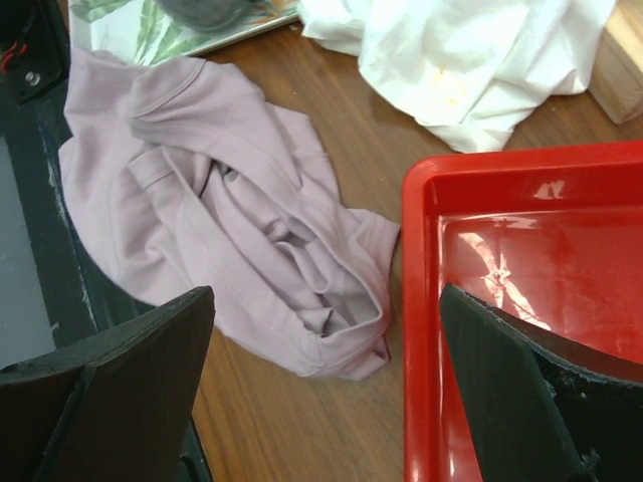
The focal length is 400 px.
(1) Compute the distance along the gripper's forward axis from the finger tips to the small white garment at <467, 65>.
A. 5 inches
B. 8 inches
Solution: B. 8 inches
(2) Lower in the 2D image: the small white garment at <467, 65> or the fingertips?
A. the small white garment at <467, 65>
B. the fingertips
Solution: B. the fingertips
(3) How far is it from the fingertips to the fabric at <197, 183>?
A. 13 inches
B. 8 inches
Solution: B. 8 inches
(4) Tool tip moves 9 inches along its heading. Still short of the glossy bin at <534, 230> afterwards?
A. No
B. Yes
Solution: A. No
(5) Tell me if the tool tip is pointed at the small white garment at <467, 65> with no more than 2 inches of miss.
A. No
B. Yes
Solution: A. No
